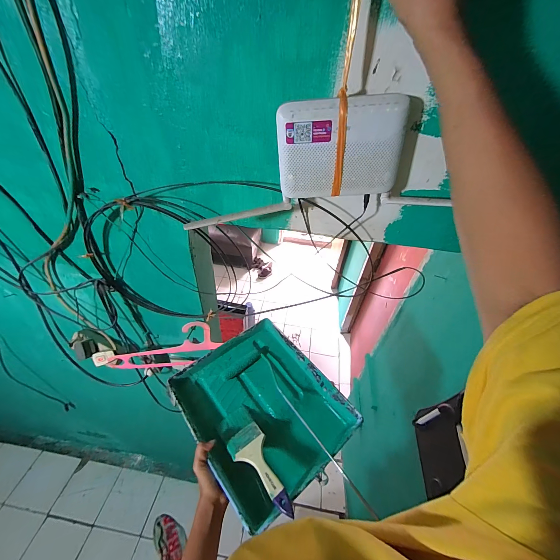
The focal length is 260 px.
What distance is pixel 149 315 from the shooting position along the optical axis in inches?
29.79

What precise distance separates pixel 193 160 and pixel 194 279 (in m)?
0.28

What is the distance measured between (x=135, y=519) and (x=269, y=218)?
87.03 inches

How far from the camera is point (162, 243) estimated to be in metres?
0.57

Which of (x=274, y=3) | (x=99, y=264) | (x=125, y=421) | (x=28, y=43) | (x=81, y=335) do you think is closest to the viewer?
(x=274, y=3)

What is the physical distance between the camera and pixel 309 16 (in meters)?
0.31

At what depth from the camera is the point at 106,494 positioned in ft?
5.81

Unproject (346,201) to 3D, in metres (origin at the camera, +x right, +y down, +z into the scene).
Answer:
(0.115, -0.134, 0.448)

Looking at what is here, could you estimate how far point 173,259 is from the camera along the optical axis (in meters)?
0.60

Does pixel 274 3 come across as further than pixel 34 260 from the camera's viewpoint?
No

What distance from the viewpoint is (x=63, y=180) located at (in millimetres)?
495

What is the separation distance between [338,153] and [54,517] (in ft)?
8.59

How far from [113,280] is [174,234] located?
0.786ft

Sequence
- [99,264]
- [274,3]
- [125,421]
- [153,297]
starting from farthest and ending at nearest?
1. [125,421]
2. [153,297]
3. [99,264]
4. [274,3]

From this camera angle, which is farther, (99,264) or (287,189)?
(99,264)

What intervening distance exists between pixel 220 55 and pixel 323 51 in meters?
0.14

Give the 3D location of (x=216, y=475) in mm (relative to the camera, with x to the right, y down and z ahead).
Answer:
(-114, 353, 471)

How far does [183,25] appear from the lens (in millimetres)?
333

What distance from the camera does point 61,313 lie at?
2.421ft

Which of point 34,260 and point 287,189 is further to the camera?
point 34,260

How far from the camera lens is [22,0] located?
329 mm

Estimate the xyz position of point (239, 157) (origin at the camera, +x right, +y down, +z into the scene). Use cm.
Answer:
(-6.7, -20.0, 42.6)

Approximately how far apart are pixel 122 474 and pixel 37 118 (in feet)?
7.58
